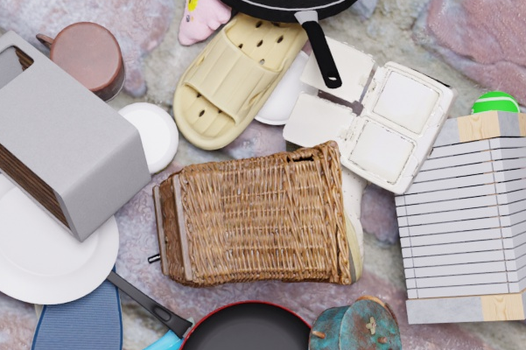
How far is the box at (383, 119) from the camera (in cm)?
97.0
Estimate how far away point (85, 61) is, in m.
0.978
